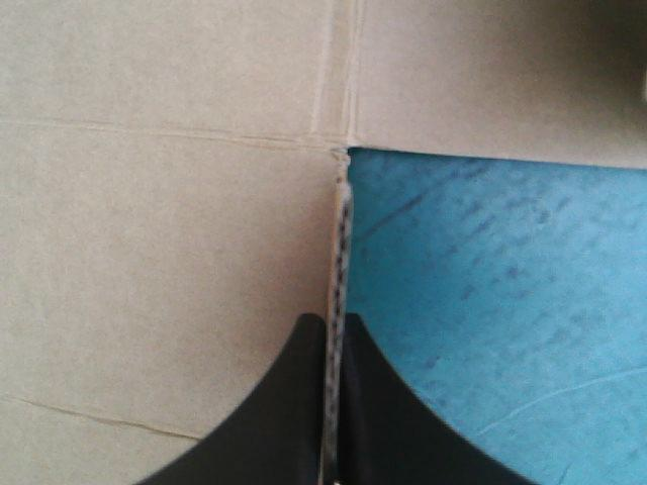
depth order the point at [208, 430] vs the point at [491, 126] - farther: the point at [208, 430]
the point at [53, 321] camera depth: 183 mm
depth to the point at [199, 107]: 167 mm
the point at [226, 30] depth (from camera): 163 mm
the point at [245, 154] camera depth: 166 mm
depth of the point at [176, 150]: 170 mm
